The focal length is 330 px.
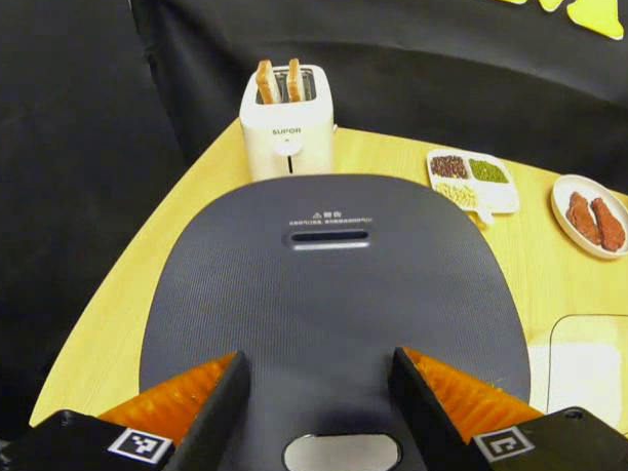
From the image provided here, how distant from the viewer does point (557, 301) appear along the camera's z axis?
0.338m

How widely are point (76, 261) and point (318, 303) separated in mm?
856

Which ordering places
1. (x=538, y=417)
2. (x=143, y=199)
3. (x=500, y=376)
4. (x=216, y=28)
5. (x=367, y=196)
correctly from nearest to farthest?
1. (x=538, y=417)
2. (x=500, y=376)
3. (x=367, y=196)
4. (x=216, y=28)
5. (x=143, y=199)

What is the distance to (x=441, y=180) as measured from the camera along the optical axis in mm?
497

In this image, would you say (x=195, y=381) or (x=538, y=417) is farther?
(x=195, y=381)

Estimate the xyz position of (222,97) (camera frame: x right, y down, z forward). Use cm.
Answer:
(-22.2, -36.9, 69.4)

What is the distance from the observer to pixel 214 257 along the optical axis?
0.589ft

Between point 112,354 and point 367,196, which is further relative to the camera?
point 112,354

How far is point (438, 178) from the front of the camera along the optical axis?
0.500 metres

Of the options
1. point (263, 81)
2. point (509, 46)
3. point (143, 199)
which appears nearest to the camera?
point (263, 81)

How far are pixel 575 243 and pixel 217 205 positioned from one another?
1.692 feet

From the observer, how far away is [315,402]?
0.126 meters

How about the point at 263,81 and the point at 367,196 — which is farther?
the point at 263,81

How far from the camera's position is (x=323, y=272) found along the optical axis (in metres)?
0.170

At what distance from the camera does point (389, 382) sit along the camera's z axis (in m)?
0.130

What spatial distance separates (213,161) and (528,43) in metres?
0.677

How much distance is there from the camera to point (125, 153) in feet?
2.260

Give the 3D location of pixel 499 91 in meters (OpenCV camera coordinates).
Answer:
(0.375, -0.332, 0.528)

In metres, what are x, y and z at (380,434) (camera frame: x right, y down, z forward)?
(0.027, 0.097, 0.113)

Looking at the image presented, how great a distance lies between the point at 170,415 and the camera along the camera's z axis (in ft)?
0.288

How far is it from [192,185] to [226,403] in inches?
19.60

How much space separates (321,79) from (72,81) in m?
0.541

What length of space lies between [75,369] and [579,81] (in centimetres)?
102.0
